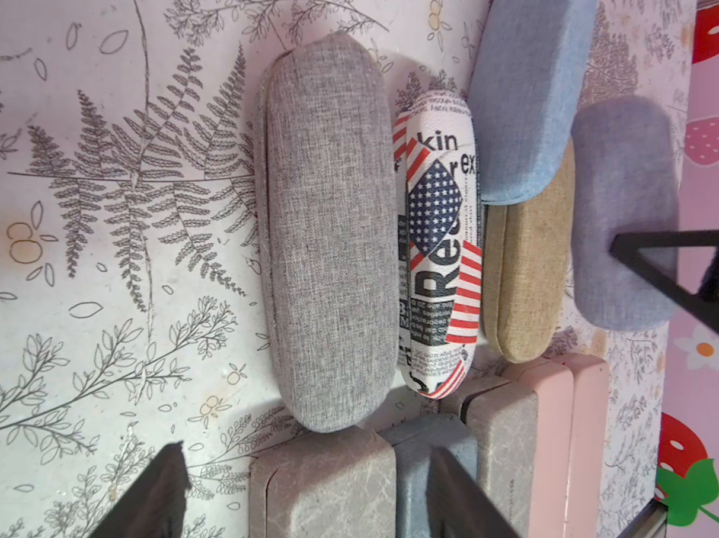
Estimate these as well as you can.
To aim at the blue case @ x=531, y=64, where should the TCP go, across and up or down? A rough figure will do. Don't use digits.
right twelve centimetres, up seven centimetres
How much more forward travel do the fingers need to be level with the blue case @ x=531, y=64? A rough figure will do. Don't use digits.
eighteen centimetres
